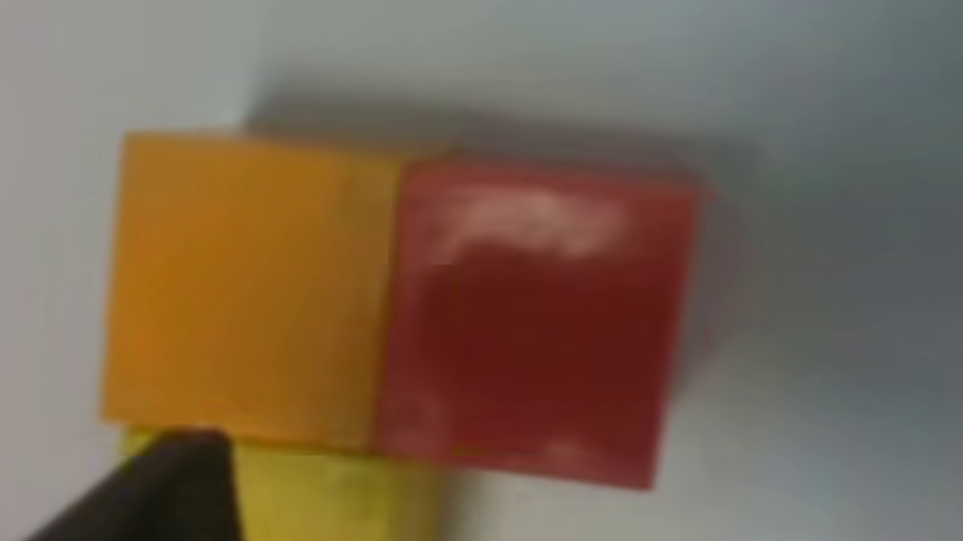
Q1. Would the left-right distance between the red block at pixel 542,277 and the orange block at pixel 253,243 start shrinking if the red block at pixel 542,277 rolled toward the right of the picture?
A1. no

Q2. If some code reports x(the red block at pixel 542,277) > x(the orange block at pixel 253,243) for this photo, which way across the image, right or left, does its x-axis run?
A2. right

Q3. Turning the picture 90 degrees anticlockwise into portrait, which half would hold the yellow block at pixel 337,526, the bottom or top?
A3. bottom

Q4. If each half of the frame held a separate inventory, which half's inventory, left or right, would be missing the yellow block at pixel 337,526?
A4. right

